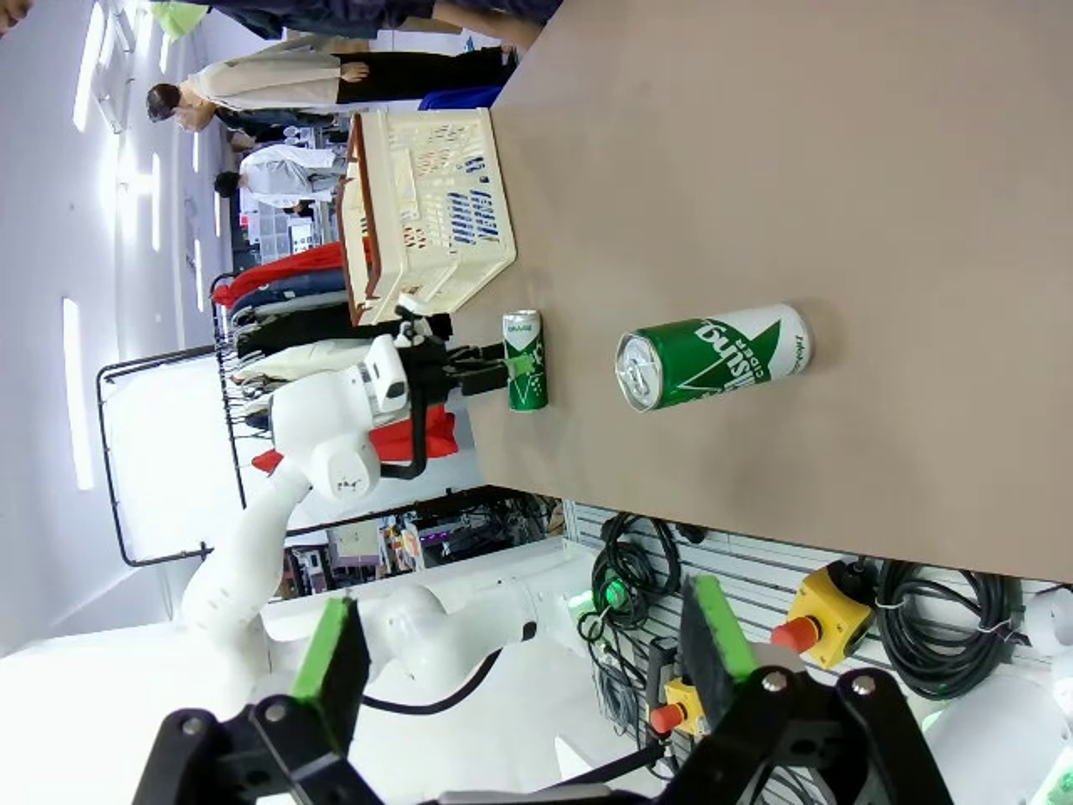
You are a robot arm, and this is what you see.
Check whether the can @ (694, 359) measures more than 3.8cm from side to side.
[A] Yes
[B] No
[A]

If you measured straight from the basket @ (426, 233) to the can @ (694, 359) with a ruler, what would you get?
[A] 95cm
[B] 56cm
[B]

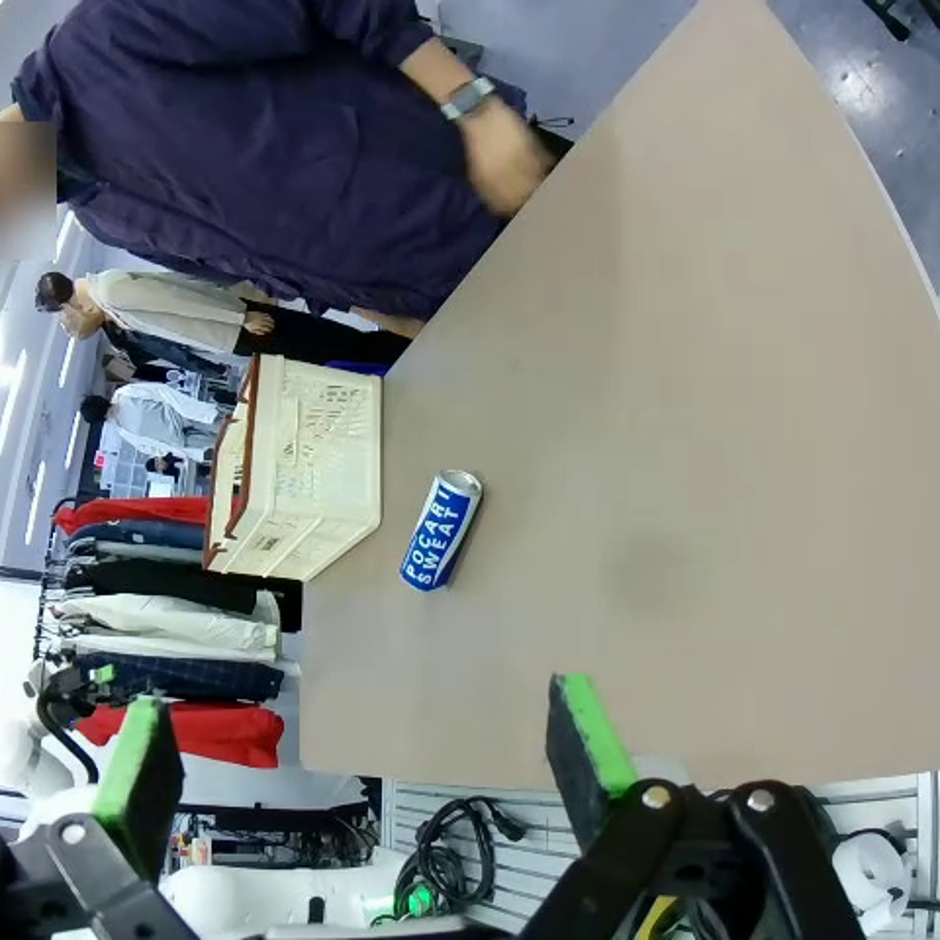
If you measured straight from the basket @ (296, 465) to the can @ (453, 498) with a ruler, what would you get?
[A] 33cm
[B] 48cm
[A]

